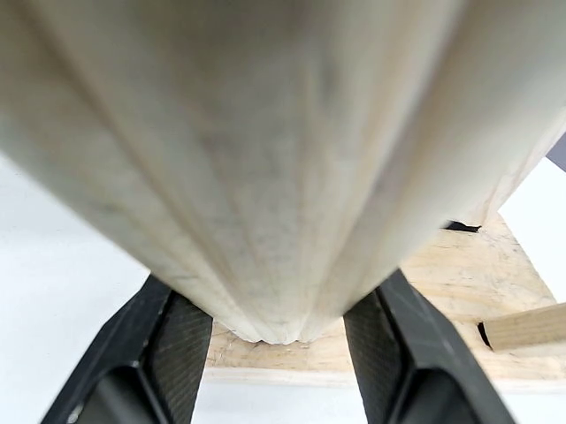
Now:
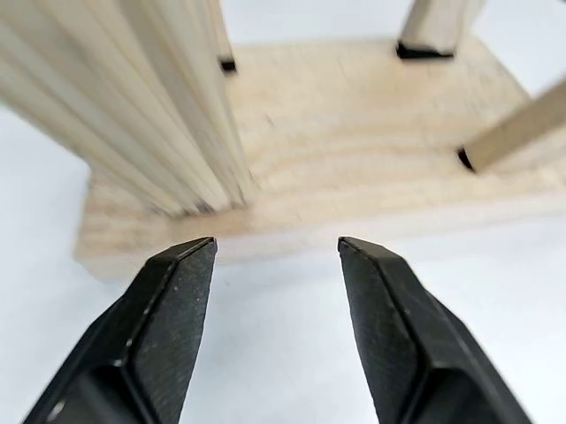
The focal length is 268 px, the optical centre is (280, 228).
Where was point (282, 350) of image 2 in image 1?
out of view
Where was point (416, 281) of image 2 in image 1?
on the gripper
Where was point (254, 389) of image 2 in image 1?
out of view
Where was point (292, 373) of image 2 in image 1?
out of view
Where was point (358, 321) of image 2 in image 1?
on the gripper
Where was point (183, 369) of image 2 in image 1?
on the gripper
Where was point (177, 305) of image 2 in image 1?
on the gripper
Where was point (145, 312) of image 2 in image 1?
on the gripper
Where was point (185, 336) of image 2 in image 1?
on the gripper
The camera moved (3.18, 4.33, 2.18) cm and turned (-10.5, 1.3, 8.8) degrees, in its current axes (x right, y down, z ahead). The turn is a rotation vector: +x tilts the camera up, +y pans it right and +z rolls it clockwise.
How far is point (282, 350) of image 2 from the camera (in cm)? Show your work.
In image 1: out of view, so can't triangulate
Depth by eye: about 12.5 cm
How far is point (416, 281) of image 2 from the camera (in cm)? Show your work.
In image 1: it moves with the camera, so can't triangulate
Depth by eye: about 6.3 cm
